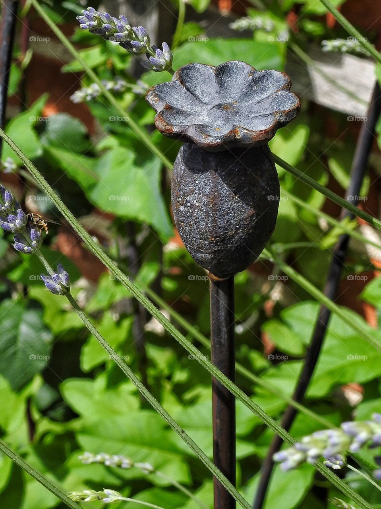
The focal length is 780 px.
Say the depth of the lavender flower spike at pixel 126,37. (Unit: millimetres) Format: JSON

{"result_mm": 302}

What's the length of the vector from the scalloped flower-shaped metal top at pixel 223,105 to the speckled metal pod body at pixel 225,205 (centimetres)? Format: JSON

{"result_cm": 4}

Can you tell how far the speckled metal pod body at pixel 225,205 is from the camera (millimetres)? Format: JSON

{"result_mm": 288}

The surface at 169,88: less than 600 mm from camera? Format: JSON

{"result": true}

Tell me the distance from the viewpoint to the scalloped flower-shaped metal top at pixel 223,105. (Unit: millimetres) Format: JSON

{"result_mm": 296}

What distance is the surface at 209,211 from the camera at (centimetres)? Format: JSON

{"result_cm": 29}

